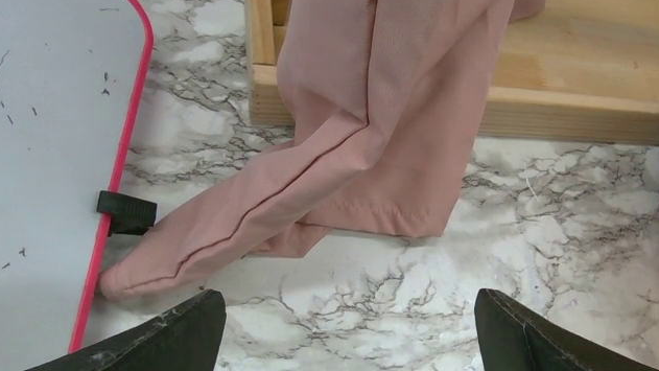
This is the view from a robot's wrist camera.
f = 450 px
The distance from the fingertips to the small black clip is 7.1 inches.
